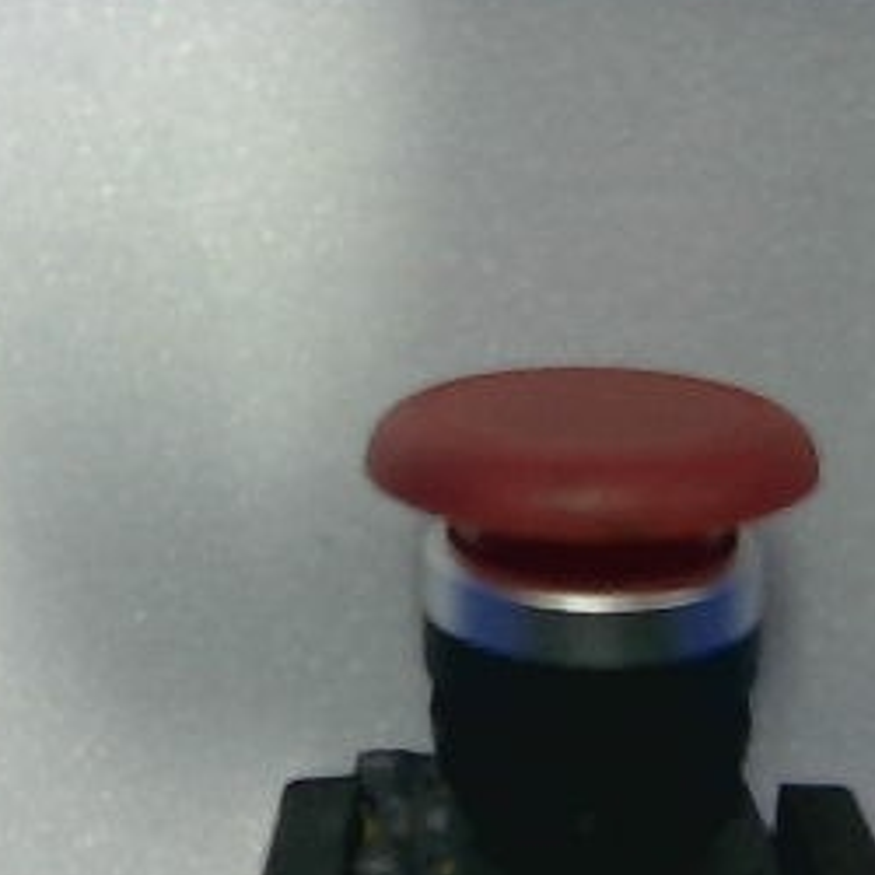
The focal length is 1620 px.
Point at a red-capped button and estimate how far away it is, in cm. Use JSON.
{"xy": [530, 453], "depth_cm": 13.6}
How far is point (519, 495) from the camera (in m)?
0.13
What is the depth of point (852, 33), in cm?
15.7
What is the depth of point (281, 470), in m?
0.16
